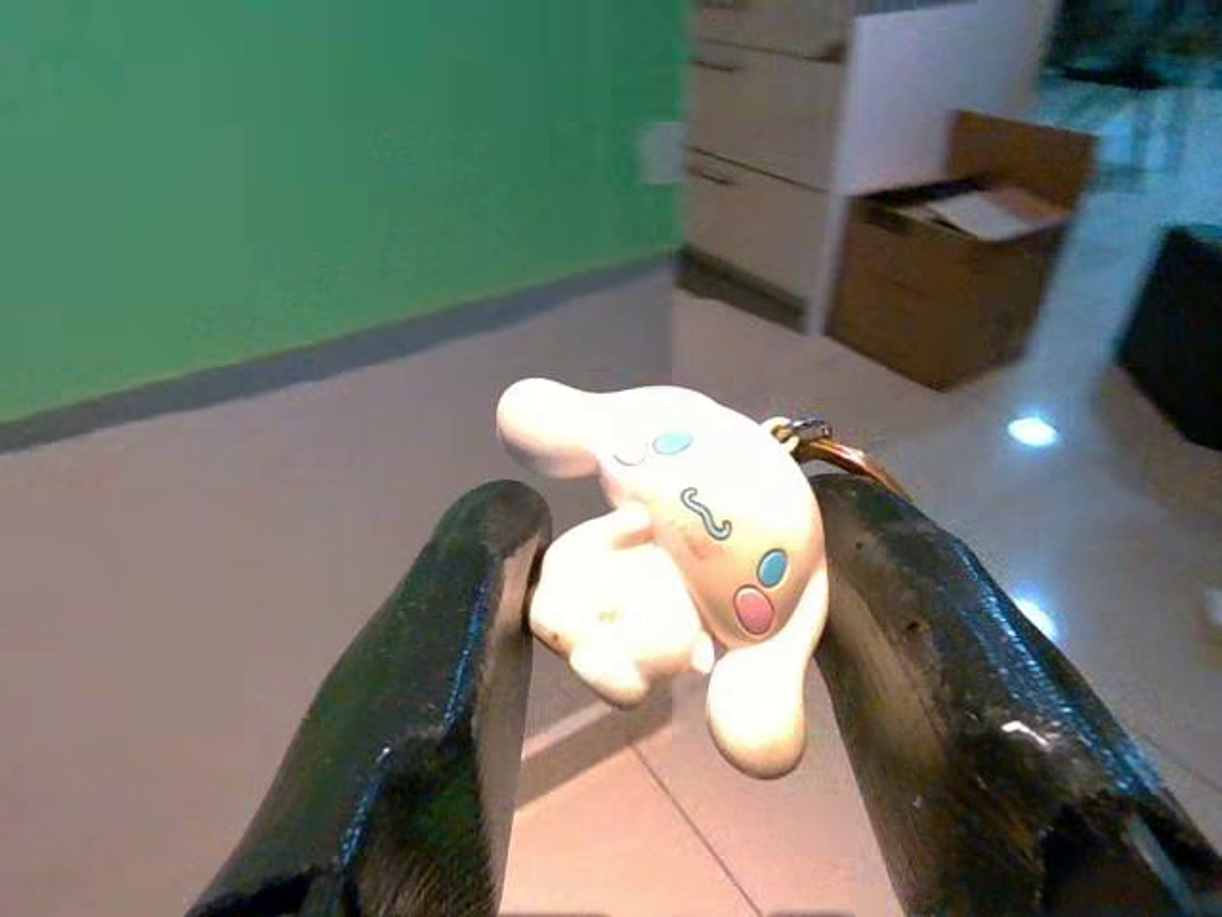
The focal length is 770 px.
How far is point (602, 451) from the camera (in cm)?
9.8
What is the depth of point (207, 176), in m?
0.406
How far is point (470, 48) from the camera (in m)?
0.450
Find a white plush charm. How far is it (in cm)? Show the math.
Position in the image: (701, 554)
Edges: (541, 571), (825, 588)
Size in pixels = sqrt((825 - 541)^2 + (588 - 571)^2) = 285 px
Actual size: about 3.2 cm
Distance = focal length * actual size / size in pixels = 770 * 3.2 / 285 = 8.6 cm
